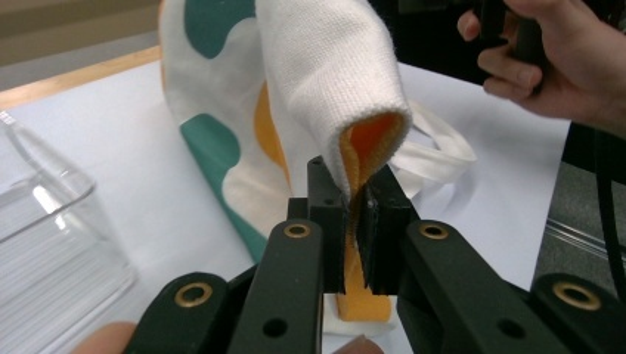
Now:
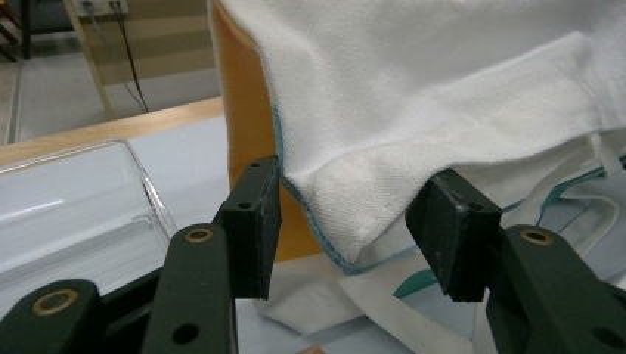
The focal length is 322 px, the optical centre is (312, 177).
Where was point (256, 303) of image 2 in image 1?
hidden
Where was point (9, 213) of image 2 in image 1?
out of view
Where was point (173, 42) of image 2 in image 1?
[19, 19]
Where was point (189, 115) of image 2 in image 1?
[58, 87]
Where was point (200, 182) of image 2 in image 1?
[84, 142]
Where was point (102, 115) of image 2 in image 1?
out of view
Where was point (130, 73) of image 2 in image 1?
out of view
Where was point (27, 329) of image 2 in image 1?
on the gripper
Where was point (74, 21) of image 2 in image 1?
out of view
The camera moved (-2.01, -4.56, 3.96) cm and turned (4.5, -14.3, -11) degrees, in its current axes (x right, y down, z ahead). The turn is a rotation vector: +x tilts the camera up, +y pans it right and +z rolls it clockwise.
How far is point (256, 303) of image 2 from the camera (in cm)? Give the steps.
Match in image 1: hidden, so can't triangulate
Estimated depth ≈ 21.4 cm
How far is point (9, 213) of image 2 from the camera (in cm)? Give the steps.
Match in image 1: out of view, so can't triangulate
Estimated depth ≈ 27.5 cm
